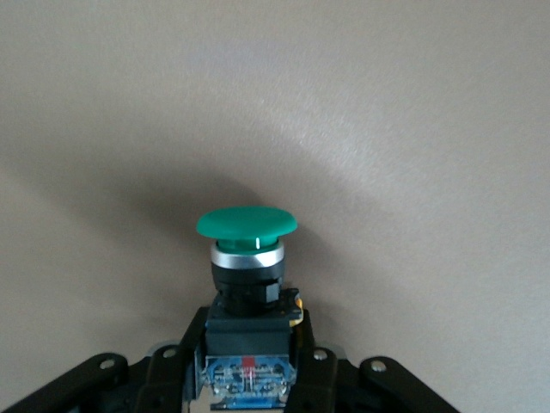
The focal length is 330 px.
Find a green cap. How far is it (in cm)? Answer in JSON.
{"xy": [247, 225], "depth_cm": 12.2}
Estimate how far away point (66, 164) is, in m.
0.15
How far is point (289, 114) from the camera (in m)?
0.15
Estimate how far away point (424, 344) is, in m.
0.16
